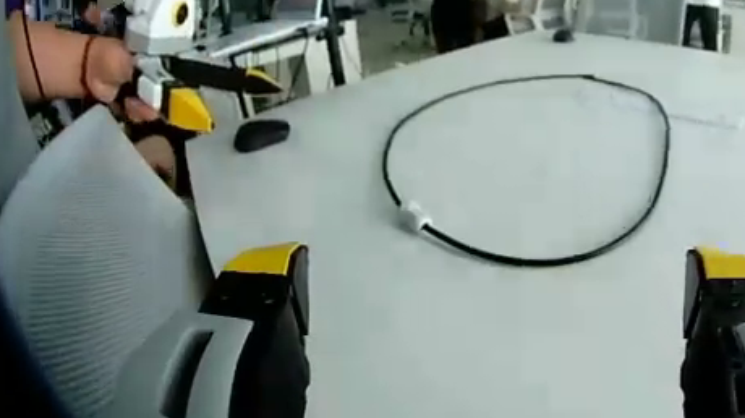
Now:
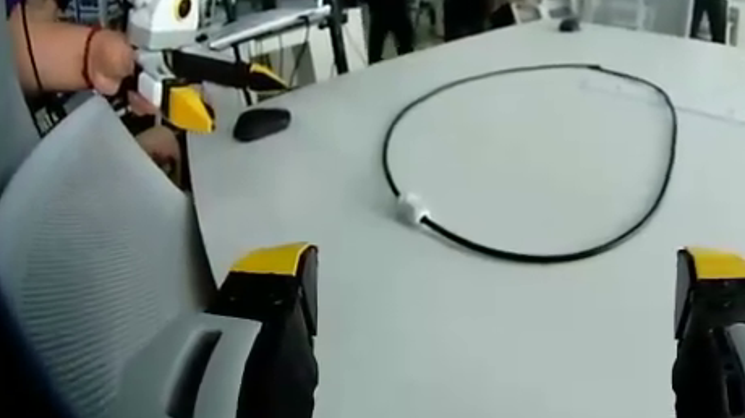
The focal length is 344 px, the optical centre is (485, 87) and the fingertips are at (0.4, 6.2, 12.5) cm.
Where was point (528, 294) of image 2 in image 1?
[525, 297]
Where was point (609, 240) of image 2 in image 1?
[606, 243]
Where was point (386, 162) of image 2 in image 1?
[386, 172]
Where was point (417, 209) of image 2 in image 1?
[418, 217]
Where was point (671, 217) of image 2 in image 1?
[665, 221]
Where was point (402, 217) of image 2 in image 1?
[404, 225]
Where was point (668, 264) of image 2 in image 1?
[663, 265]
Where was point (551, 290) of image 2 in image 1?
[547, 293]
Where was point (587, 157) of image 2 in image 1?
[582, 165]
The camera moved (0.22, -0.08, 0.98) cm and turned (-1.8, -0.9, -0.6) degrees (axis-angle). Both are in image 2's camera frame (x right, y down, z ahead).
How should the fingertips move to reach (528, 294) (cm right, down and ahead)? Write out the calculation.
In image 1: (525, 297)
Lens distortion: too large to triangulate
Estimated depth ≈ 20.4 cm
Right of the camera ≈ 3.0 cm
Down from the camera ≈ 14.1 cm
Offset = (right, down, depth) − fingertips = (3.0, 14.1, 20.4) − (0.4, 6.2, 12.5) = (2.6, 7.9, 7.9) cm
Between the fingers? no
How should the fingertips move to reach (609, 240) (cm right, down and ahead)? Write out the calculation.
In image 1: (606, 243)
Lens distortion: too large to triangulate
Estimated depth ≈ 24.5 cm
Right of the camera ≈ 10.0 cm
Down from the camera ≈ 12.3 cm
Offset = (right, down, depth) − fingertips = (10.0, 12.3, 24.5) − (0.4, 6.2, 12.5) = (9.6, 6.1, 12.0) cm
Between the fingers? no
